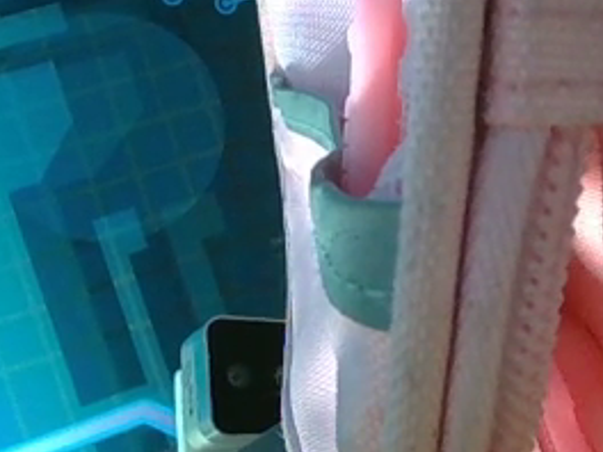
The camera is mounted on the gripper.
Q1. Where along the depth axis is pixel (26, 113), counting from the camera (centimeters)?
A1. Maybe 72.3 centimeters.

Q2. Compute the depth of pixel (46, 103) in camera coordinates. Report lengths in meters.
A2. The camera is 0.725 meters from pixel (46, 103).

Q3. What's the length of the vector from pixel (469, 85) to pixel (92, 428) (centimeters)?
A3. About 70.3 centimeters.

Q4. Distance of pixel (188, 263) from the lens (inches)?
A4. Around 29.0 inches.

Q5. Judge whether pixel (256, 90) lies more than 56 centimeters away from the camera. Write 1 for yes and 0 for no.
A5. 1

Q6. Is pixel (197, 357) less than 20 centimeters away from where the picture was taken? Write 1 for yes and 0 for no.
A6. 0

